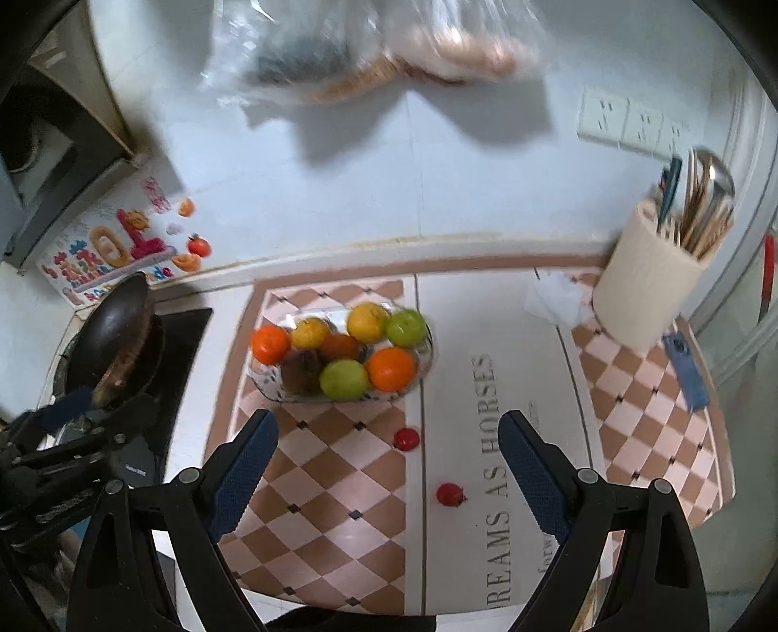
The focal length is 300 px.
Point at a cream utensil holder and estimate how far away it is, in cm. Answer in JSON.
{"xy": [641, 282], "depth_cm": 30.4}
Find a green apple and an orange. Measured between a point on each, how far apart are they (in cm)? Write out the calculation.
Green apple: at (406, 330), depth: about 39.0 cm
Orange: at (390, 367), depth: about 37.1 cm
Gap across the image: about 5.1 cm
Depth gap = 39.0 - 37.1 = 1.9 cm
Total distance = sqrt(gap across the image^2 + depth gap^2) = sqrt(5.1^2 + 1.9^2) = 5.4 cm
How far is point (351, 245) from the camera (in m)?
0.541
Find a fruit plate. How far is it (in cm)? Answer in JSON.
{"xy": [266, 378], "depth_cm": 43.5}
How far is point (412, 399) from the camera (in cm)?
40.3
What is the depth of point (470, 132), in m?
0.355
